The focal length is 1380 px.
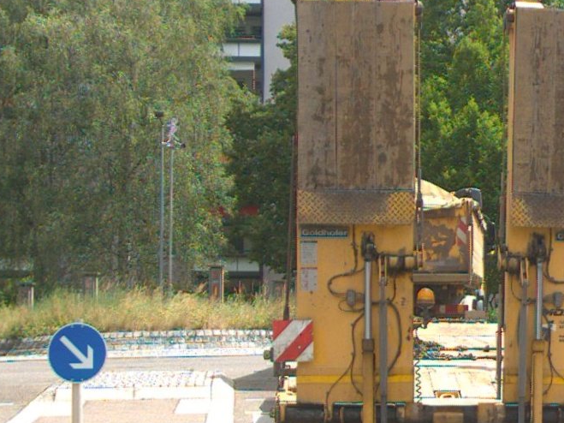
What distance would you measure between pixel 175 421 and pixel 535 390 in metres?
6.82

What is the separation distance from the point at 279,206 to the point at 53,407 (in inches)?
1441

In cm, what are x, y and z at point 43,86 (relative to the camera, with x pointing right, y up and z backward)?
(-892, 446, -5479)

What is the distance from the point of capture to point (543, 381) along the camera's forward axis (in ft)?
31.2

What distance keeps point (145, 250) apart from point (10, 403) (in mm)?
35483

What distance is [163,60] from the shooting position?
5739 centimetres

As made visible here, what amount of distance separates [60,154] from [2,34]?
19.9ft

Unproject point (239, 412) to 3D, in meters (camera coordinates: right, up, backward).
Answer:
(-0.52, -2.32, -16.94)

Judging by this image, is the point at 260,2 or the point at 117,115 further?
the point at 260,2

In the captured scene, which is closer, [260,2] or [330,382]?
[330,382]

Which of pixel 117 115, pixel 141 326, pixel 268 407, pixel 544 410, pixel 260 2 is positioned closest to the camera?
pixel 544 410

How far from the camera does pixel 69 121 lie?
54.1 meters

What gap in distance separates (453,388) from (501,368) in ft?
3.98

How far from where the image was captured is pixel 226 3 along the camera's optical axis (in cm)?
6342

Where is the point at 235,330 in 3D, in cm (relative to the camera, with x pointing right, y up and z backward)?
(-102, -255, -3122)

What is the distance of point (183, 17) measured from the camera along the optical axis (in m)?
63.1

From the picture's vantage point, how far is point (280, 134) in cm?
5540

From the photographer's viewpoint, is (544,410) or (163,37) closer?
(544,410)

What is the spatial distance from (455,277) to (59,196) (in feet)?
120

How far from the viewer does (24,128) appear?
5667 centimetres

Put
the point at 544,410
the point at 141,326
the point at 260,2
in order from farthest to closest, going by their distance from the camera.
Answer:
the point at 260,2 > the point at 141,326 > the point at 544,410

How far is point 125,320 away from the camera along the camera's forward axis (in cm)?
3146

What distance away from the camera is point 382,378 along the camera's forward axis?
31.2 ft
